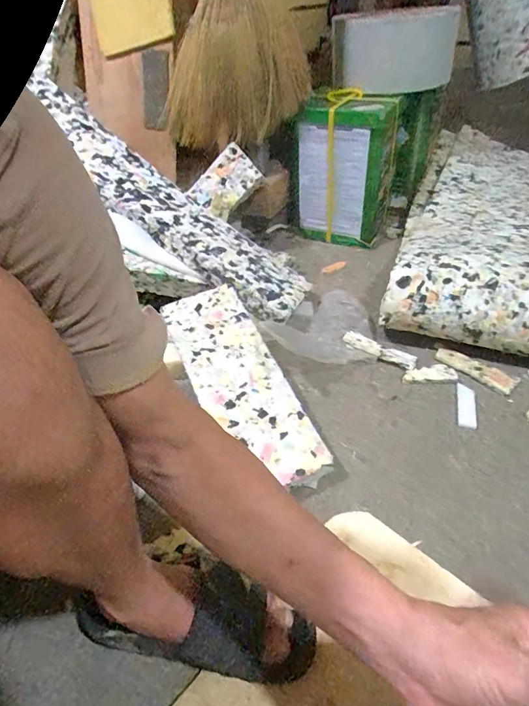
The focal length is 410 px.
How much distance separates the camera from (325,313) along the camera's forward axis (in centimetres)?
91.8

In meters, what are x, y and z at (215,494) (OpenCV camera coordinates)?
(-0.038, 0.109, 0.322)

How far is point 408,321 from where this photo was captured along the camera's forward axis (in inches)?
30.41

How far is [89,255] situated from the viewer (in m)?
0.24

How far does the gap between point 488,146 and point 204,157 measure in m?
0.92

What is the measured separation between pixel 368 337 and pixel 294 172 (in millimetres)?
549

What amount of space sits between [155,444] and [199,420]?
0.141 ft

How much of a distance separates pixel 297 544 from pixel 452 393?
1.732ft

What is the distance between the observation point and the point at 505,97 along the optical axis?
146.0 centimetres

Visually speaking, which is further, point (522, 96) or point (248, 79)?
point (522, 96)

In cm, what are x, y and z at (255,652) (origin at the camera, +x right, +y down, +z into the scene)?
(-0.9, 31.1, 43.0)

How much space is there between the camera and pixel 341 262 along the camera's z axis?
108.1 cm

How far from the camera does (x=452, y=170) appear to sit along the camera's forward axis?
1.21 m

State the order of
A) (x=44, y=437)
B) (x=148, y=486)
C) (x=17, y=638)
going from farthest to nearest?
(x=17, y=638)
(x=148, y=486)
(x=44, y=437)

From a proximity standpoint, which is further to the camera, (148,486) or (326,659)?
(326,659)

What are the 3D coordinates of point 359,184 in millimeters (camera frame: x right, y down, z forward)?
(242, -427, 1048)

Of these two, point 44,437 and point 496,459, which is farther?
point 496,459

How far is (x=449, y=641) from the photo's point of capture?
0.784 ft

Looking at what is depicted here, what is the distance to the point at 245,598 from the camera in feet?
1.51

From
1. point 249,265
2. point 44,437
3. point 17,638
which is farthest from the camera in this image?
point 249,265

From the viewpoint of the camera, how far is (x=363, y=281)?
100.3 cm

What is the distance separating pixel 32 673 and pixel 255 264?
2.399 feet

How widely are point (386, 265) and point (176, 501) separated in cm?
90.0
